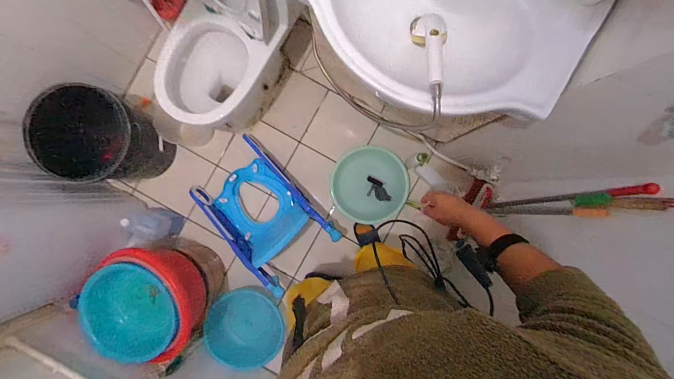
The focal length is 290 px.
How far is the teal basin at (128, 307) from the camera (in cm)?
108.8
